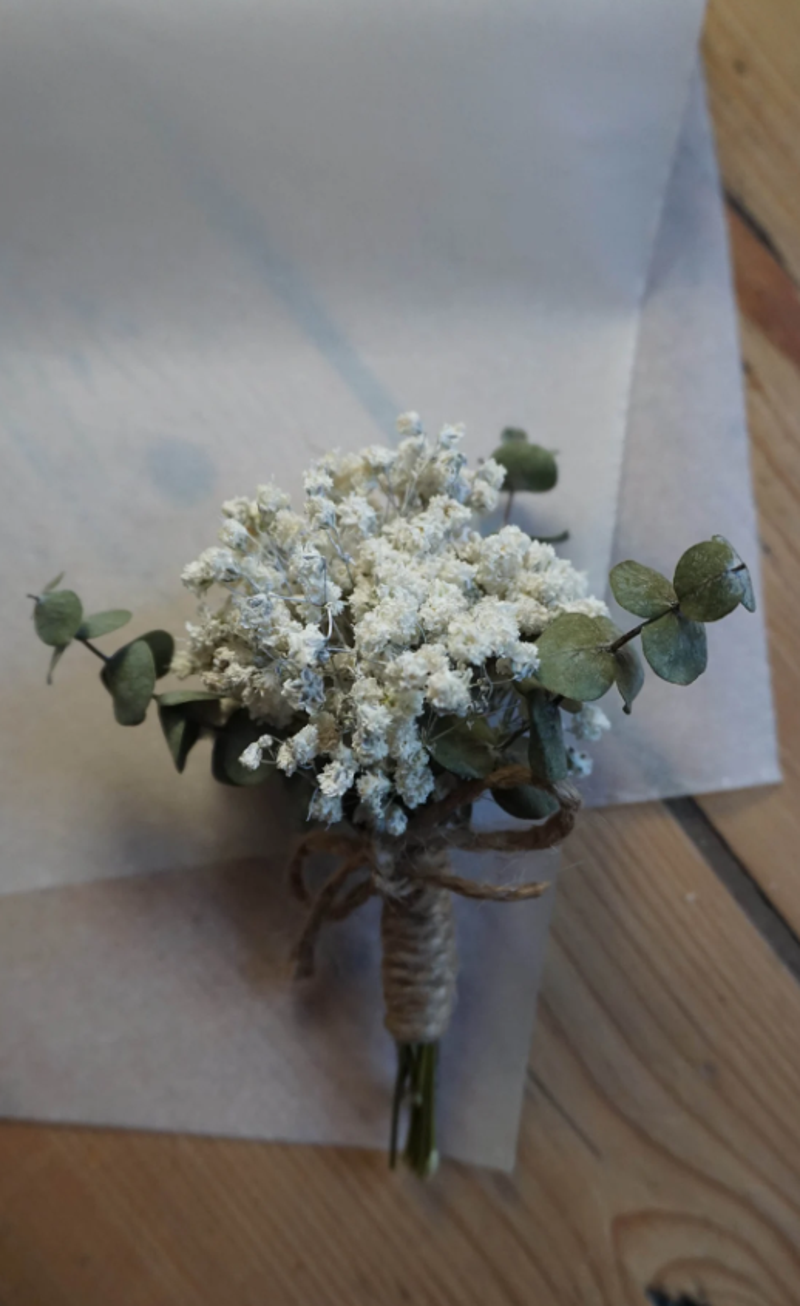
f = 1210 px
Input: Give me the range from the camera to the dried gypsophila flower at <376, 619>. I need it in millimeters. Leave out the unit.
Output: 163
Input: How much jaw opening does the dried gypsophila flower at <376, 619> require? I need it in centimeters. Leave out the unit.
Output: 6.1
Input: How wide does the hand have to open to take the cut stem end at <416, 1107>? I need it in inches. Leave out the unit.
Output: 0.3
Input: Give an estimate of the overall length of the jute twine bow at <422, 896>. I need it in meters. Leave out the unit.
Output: 0.055
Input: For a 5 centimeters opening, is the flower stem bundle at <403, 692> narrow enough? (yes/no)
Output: No
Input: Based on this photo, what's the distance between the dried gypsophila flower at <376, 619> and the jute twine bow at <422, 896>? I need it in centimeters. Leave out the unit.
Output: 5.8
